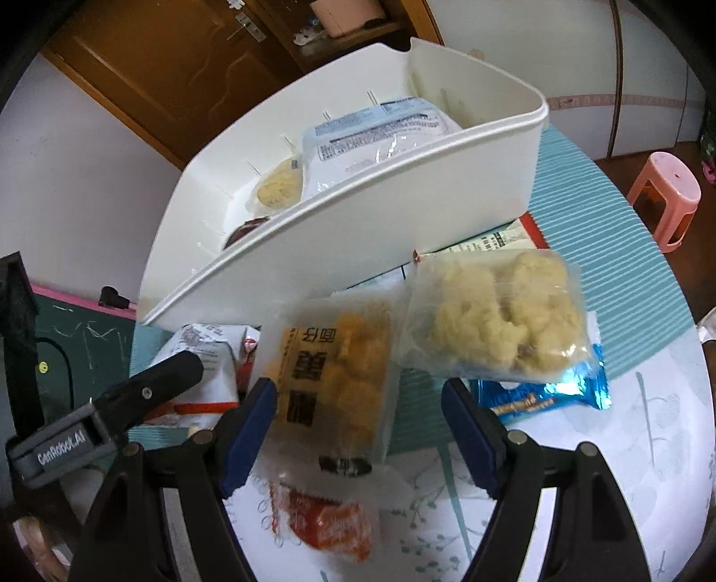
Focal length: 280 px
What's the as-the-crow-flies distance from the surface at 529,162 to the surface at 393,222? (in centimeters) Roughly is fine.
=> Approximately 8 cm.
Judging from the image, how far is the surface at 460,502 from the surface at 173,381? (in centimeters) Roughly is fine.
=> Approximately 16 cm.
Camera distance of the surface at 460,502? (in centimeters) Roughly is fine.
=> Approximately 11 cm.
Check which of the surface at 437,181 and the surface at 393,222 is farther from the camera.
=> The surface at 393,222.
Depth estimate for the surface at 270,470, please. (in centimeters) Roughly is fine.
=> Approximately 13 cm.
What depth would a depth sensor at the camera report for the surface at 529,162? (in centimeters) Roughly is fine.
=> Approximately 11 cm.
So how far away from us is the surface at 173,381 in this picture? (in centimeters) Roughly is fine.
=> Approximately 10 cm.
